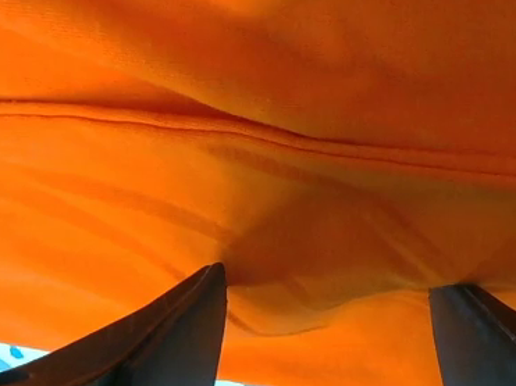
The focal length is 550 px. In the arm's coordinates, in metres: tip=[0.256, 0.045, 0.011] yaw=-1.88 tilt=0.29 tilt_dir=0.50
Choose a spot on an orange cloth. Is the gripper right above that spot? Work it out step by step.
Orange cloth: pixel (366, 89)
Going straight down, the gripper lands at: (327, 278)
Error right in the image ≈ 0.009 m
Error up in the image ≈ 0.055 m
Image right, in the arm's axes = (cos(yaw), sin(yaw)) = (cos(-1.88), sin(-1.88)) = (-0.304, -0.953)
Image up, in the arm's axes = (-sin(yaw), cos(yaw)) = (0.953, -0.304)
Move = error right × image right + error up × image up = 0.009 × (-0.304, -0.953) + 0.055 × (0.953, -0.304) = (0.050, -0.025) m
New position = tip + move = (0.256, 0.045) + (0.050, -0.025) = (0.306, 0.020) m
Length of the move = √(0.050² + (-0.025)²) = 0.056 m
Lined up (within 0.02 m)? 0.056 ≥ 0.02, so no
